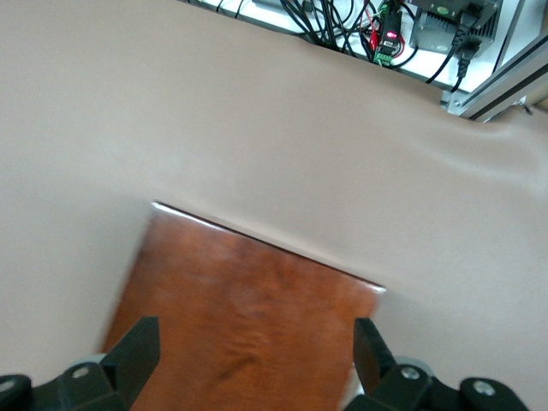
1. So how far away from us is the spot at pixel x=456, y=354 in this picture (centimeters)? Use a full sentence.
The photo places the spot at pixel x=456, y=354 at a depth of 52.5 cm.
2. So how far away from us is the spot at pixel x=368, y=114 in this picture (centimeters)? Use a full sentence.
The photo places the spot at pixel x=368, y=114 at a depth of 56.8 cm.
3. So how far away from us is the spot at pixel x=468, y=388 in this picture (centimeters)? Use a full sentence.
The photo places the spot at pixel x=468, y=388 at a depth of 9.7 cm.
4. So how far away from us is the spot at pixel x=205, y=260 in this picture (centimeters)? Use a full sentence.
The photo places the spot at pixel x=205, y=260 at a depth of 34.9 cm.
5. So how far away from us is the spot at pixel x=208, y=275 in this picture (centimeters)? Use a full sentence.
The photo places the spot at pixel x=208, y=275 at a depth of 34.8 cm.
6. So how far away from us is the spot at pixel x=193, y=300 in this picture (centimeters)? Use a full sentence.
The photo places the spot at pixel x=193, y=300 at a depth of 34.6 cm.
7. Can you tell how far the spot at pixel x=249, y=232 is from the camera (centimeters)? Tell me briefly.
The depth of the spot at pixel x=249, y=232 is 56.1 cm.
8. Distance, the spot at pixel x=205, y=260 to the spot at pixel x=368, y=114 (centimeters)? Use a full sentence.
The distance from the spot at pixel x=205, y=260 to the spot at pixel x=368, y=114 is 38.7 cm.
